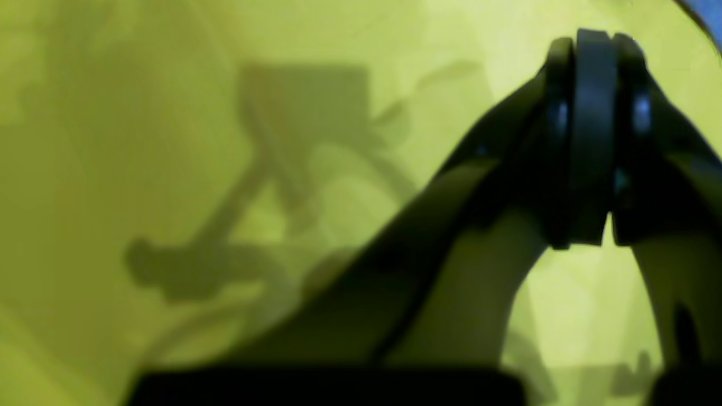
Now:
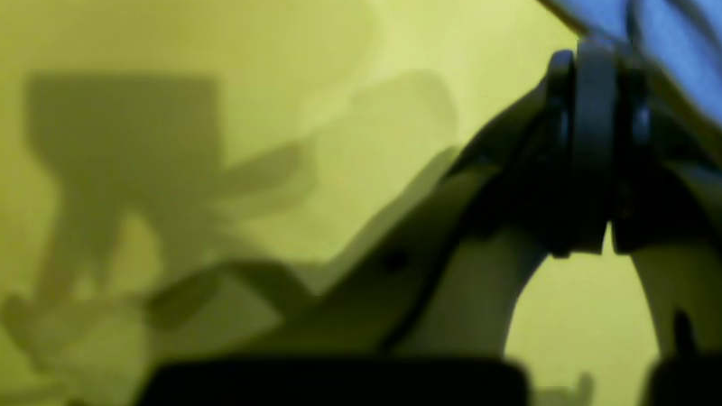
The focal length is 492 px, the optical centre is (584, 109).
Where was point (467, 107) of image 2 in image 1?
hidden
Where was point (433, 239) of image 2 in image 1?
on the gripper
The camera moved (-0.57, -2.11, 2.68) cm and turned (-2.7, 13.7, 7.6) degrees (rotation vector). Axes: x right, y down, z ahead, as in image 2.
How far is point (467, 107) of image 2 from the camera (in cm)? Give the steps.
Same point in image 1: hidden, so can't triangulate
Estimated depth: about 19.5 cm
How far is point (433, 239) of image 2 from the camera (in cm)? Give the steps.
Same point in image 1: it moves with the camera, so can't triangulate
Estimated depth: about 6.6 cm
